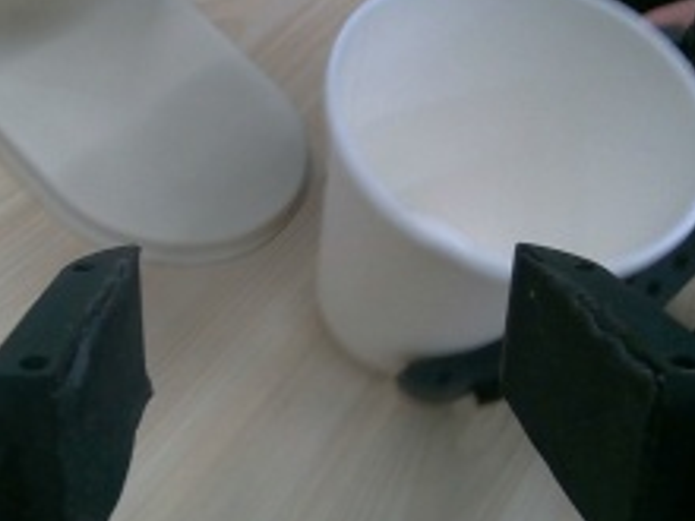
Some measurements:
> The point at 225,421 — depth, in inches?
8 in.
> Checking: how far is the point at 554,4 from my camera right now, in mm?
190 mm.
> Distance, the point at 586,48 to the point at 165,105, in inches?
5 in.
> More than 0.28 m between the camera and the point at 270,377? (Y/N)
N.
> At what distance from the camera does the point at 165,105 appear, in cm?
24 cm.
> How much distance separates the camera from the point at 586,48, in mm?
193 mm.
